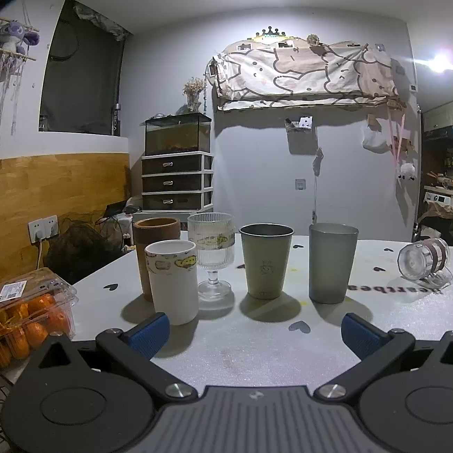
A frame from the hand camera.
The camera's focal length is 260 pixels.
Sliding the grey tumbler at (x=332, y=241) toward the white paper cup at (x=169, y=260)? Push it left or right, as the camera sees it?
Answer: Left.
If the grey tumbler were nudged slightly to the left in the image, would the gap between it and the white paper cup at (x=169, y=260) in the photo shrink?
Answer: Yes.
